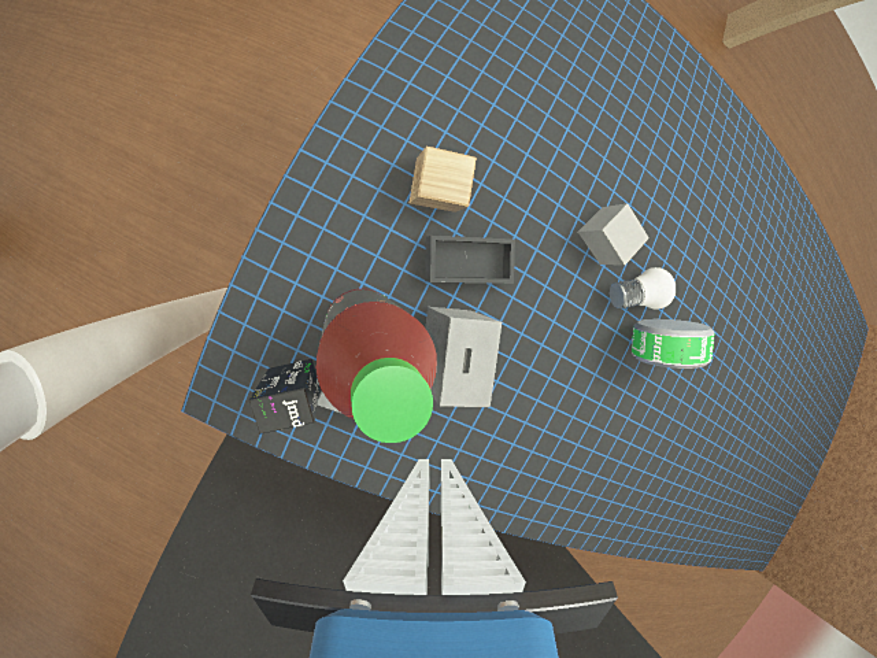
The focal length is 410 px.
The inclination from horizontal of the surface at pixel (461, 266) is 0 degrees.
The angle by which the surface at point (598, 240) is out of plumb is 0 degrees.
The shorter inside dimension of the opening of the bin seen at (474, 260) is 1 inch.
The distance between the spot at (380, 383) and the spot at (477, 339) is 6 inches.
